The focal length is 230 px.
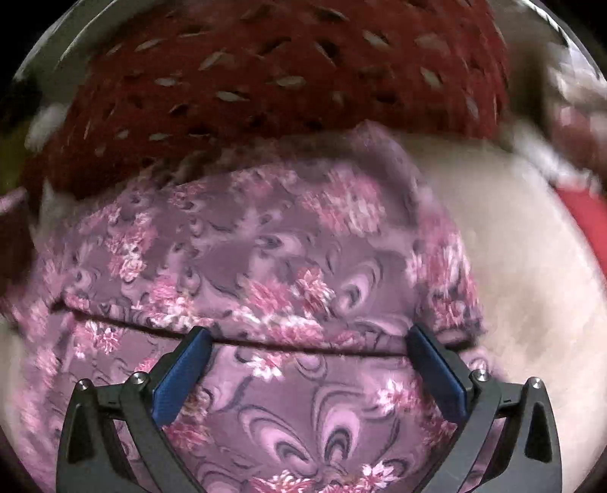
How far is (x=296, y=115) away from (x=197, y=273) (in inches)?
10.18

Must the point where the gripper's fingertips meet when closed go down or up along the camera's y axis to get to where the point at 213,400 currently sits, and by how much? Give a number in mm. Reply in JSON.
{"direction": "down", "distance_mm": 28}

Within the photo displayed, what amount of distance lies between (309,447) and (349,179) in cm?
17.1

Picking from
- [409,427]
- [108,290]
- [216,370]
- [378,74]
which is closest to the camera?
[409,427]

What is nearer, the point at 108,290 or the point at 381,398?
the point at 381,398

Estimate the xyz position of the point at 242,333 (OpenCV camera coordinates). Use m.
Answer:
(-0.032, 0.037, 0.108)

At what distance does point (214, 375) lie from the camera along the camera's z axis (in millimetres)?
95

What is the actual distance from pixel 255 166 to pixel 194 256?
0.355ft

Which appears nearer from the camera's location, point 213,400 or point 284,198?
point 213,400

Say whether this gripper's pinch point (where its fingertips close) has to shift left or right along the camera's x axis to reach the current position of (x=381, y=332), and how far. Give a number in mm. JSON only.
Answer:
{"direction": "right", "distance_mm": 34}

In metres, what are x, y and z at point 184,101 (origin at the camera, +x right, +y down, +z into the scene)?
(-0.178, -0.231, 0.249)

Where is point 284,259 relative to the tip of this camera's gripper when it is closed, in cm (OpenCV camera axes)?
(-1.4, -3.7, 0.6)

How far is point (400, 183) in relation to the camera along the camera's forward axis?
0.149 metres

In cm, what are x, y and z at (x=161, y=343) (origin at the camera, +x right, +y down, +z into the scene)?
(-8.1, 4.6, 10.5)

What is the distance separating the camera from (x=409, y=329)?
9.8cm

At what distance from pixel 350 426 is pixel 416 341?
0.047 metres

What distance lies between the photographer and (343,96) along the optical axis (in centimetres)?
25.4

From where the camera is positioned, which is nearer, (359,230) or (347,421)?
(347,421)

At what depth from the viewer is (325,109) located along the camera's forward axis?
27.0 cm

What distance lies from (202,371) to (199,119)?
336mm

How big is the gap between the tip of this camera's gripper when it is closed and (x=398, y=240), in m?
0.072

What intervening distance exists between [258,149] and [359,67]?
6.92 inches

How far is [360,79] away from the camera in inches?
9.14

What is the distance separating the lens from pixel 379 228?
13.9 cm

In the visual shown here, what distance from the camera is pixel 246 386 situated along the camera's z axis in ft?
0.301

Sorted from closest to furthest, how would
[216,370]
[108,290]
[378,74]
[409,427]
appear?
1. [409,427]
2. [216,370]
3. [108,290]
4. [378,74]

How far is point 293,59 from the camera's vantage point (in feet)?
0.704
